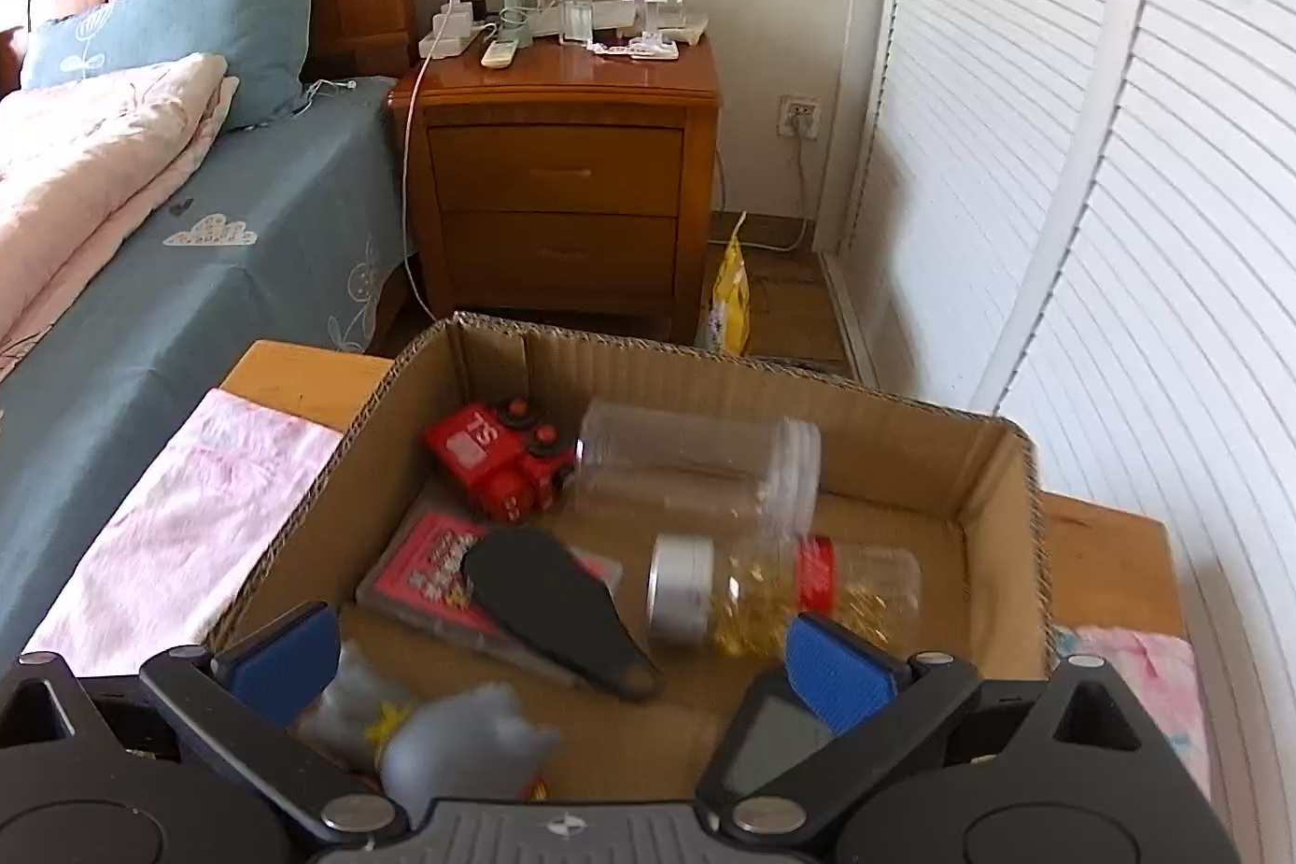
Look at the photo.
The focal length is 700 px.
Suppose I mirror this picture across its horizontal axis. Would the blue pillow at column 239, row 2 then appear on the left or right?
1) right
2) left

2) left

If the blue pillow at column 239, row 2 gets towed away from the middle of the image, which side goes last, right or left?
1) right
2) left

1) right

